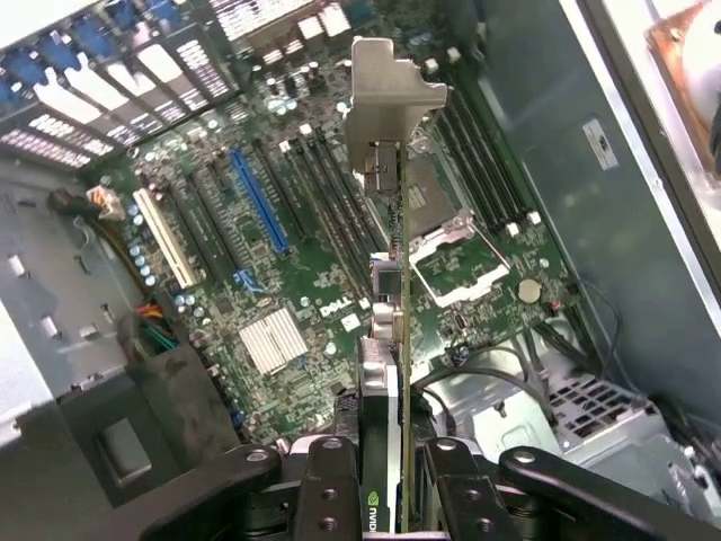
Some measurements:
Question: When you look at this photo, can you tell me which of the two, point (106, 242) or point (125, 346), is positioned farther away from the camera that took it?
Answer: point (106, 242)

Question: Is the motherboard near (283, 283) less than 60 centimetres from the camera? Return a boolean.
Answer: true

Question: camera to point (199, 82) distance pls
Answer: 32.2 centimetres

